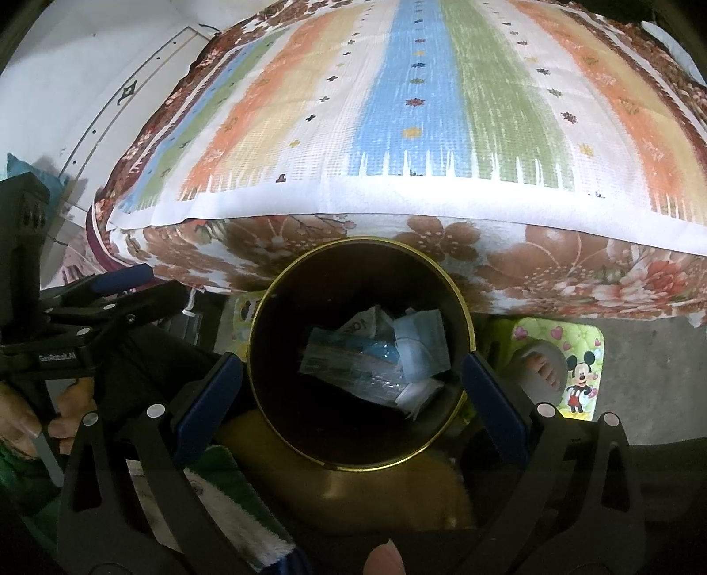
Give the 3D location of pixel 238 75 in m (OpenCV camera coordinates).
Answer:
(-0.315, -0.572, 0.553)

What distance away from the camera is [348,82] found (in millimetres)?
330

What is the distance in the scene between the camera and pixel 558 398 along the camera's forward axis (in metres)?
0.323

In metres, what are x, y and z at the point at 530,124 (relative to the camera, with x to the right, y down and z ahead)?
(0.189, -0.163, 0.205)

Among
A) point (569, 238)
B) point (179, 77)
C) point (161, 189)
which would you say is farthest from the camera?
point (179, 77)

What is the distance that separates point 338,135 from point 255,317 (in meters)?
0.233

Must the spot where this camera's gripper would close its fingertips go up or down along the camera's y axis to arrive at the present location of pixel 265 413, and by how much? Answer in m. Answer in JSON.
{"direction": "down", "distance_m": 0.111}

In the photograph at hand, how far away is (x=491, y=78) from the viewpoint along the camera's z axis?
0.809ft

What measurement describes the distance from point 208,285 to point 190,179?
0.391 meters

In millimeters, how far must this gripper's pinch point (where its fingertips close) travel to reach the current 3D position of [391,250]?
170

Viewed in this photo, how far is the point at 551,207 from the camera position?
0.194 metres

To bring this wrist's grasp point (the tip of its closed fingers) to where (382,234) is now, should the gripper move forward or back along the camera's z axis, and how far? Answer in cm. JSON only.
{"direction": "forward", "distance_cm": 15.4}

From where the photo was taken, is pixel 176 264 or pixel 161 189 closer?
pixel 161 189

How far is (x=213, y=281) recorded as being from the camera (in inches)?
25.26

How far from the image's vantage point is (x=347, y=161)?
0.857 feet

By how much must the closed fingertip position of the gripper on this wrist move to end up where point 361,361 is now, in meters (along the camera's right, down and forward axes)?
(0.013, 0.076, 0.232)

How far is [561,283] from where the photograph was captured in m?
0.268

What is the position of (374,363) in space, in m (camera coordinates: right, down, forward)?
(0.032, 0.115, 0.358)

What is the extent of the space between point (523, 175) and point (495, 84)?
0.156 meters

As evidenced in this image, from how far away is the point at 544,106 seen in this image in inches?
8.19

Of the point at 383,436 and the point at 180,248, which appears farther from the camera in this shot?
the point at 180,248

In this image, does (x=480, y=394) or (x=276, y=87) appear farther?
(x=276, y=87)

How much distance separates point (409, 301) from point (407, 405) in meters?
0.146

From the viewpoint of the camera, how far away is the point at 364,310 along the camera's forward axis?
401 millimetres

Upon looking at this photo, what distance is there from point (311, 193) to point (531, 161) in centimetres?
22.5

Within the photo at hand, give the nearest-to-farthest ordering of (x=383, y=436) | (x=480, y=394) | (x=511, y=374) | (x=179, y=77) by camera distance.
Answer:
(x=480, y=394), (x=383, y=436), (x=511, y=374), (x=179, y=77)

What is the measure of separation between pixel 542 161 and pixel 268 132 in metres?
0.350
